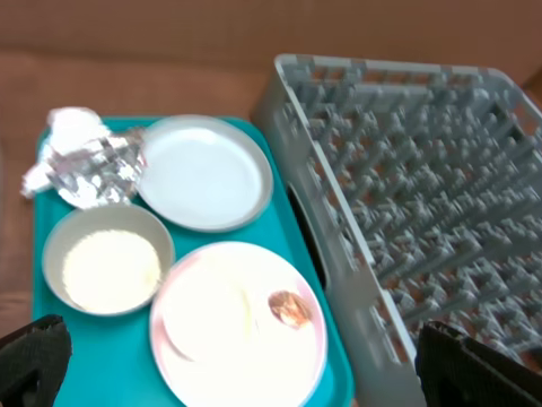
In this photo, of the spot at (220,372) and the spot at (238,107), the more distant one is the spot at (238,107).
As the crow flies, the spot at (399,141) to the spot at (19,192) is 56.4 cm.
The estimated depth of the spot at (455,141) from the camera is 69.4 cm.
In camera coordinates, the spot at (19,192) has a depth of 39.9 cm.
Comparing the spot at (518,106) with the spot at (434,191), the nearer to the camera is the spot at (434,191).
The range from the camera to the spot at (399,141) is 63.6 cm.
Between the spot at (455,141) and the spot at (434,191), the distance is 16.0 cm.
